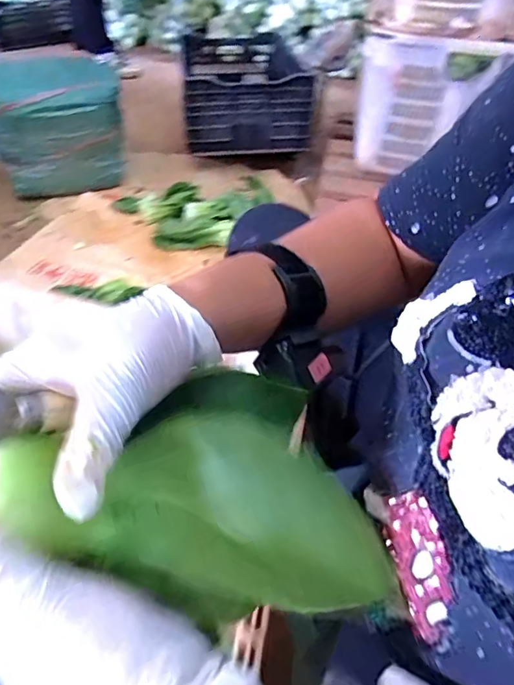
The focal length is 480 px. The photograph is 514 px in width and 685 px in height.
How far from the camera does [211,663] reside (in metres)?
0.186

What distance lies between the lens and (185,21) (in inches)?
95.39

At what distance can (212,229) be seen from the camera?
1.206 metres

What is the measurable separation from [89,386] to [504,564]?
16.6cm

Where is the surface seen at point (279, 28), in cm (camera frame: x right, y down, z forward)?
(10.5, -156.0, 230.2)

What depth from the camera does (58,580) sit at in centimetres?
17.2

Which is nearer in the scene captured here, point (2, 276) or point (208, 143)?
point (2, 276)

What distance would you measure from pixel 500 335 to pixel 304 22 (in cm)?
259.1

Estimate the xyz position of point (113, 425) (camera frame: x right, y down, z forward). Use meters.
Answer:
(-0.062, 0.035, 0.205)

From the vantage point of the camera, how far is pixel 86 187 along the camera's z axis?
4.509ft

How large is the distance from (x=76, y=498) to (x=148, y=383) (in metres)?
0.060

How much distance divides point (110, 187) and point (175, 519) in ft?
4.379

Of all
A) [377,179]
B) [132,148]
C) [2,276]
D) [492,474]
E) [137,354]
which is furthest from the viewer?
[132,148]

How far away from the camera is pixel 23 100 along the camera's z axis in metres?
1.158

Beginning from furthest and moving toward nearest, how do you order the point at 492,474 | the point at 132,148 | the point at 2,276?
the point at 132,148, the point at 2,276, the point at 492,474

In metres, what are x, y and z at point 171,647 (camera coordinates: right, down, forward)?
(-0.032, 0.110, 0.181)

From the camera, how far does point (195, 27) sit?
2.434 metres

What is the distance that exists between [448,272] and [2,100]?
1299 mm

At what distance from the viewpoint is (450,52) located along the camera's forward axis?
106.9 cm

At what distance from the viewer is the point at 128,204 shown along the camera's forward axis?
4.352 ft

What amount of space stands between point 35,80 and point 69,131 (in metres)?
0.156

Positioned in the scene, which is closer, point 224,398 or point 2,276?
point 224,398

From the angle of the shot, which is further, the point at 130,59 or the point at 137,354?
the point at 130,59
